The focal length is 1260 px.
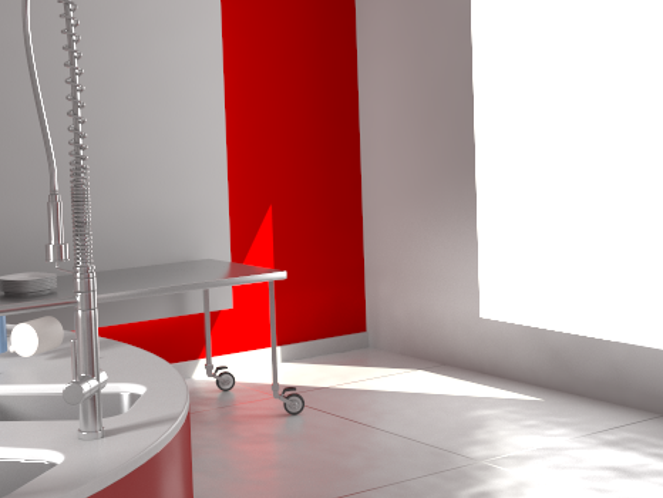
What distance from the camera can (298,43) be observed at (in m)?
7.12

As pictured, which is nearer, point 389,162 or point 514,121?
point 514,121

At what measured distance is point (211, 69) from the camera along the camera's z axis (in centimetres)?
647

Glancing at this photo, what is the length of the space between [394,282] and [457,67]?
1345 mm

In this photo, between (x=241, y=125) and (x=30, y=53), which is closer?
(x=30, y=53)

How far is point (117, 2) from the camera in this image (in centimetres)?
613

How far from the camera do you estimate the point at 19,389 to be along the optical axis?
2.74 m

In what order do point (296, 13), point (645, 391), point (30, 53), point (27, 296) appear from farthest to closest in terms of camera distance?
point (296, 13)
point (645, 391)
point (27, 296)
point (30, 53)

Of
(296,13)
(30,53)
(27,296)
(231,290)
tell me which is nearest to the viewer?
(30,53)

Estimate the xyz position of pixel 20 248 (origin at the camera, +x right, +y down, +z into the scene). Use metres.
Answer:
(-1.47, 0.00, 5.94)

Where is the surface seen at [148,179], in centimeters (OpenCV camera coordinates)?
(-92, -35, 631)

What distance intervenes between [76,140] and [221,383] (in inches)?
172

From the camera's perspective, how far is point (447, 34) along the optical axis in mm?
6715

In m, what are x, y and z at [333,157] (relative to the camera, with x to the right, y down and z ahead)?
(0.01, -0.54, 7.33)

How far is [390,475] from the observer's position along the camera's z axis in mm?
5004

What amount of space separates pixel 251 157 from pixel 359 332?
129 cm

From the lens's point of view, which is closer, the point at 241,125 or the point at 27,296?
the point at 27,296

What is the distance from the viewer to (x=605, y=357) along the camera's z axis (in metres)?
6.05

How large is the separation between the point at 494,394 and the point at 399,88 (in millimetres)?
1855

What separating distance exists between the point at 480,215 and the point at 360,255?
3.42ft

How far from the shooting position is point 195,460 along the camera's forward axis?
5.29 meters

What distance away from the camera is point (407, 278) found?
7200mm

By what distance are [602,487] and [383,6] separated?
3332 millimetres
